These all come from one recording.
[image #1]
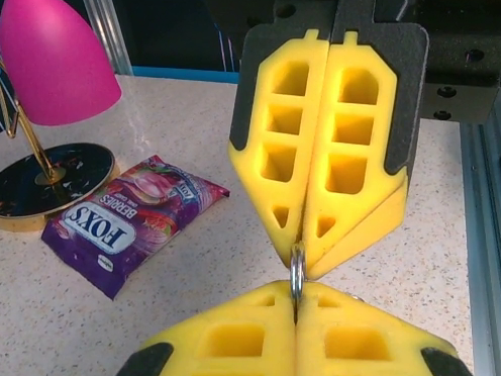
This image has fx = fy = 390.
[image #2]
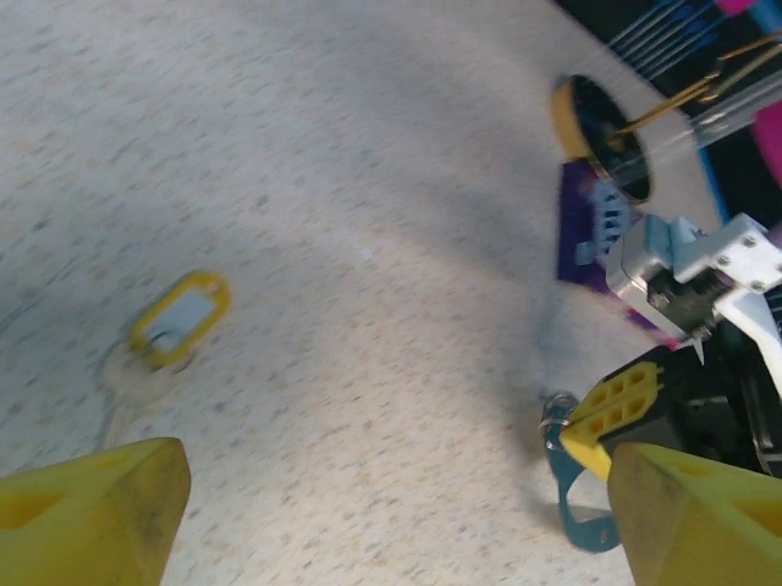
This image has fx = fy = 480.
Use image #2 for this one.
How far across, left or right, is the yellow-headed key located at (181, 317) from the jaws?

9.0 centimetres to the left

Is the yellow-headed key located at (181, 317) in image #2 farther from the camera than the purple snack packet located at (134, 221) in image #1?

Nope

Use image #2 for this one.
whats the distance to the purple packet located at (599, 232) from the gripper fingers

36.6 centimetres

